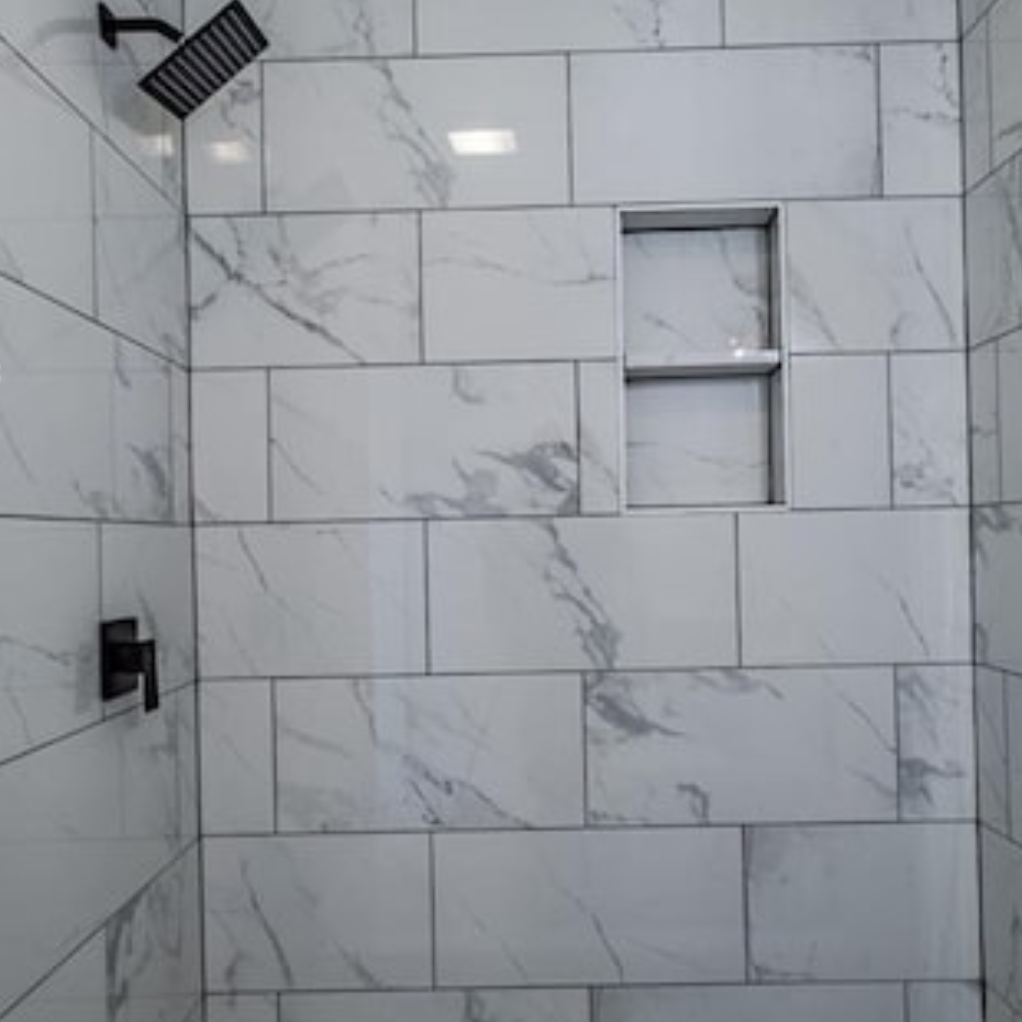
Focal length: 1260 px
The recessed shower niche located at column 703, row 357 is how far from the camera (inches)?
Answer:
90.7 inches
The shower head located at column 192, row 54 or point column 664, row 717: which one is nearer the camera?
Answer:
the shower head located at column 192, row 54
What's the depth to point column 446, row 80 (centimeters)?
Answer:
229.7 centimeters
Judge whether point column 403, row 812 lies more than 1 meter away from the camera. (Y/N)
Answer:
Y
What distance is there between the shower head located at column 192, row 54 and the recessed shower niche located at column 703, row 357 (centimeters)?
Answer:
100.3 centimeters
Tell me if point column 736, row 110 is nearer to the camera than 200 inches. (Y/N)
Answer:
Y
